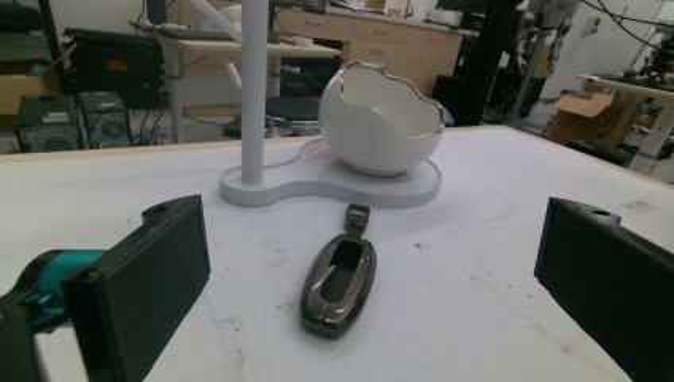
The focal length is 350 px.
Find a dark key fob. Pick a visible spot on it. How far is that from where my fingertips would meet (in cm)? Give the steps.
Where the fingertips would meet: pixel (368, 210), depth ≈ 11.2 cm
Dark key fob: pixel (340, 277), depth ≈ 21.9 cm
Forward = object depth - fingertip depth = 21.9 - 11.2 = 10.7 cm
Right of the fingertips ≈ -0.7 cm
Down from the fingertips ≈ 4.9 cm
Distance = √(forward² + right² + down²) = √(10.7² + (-0.7)² + 4.9²) = 11.8 cm
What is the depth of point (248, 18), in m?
0.26
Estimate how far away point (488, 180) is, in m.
0.45
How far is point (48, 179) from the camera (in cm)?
29.7
